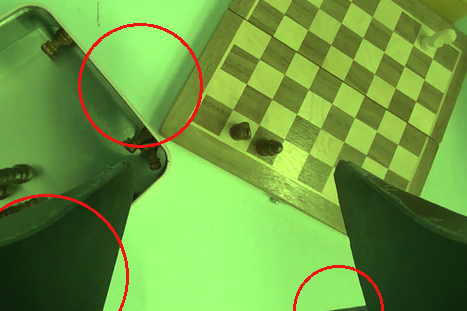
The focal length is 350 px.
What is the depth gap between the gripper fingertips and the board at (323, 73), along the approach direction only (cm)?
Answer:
~19.0 centimeters
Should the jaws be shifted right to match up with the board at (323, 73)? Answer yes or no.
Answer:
yes
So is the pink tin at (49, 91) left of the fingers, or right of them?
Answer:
left
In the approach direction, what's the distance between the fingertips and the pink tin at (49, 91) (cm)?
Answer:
~14.2 centimeters
